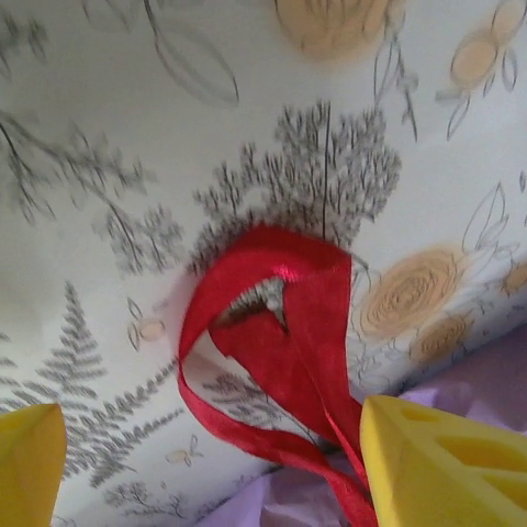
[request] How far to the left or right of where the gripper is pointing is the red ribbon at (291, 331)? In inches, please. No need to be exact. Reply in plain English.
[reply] My estimate is 1 inch right.
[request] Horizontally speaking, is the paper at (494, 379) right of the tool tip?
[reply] Yes
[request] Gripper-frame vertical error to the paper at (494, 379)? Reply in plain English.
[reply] Move 1.6 inches down.
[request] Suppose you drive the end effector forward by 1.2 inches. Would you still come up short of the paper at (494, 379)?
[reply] Yes
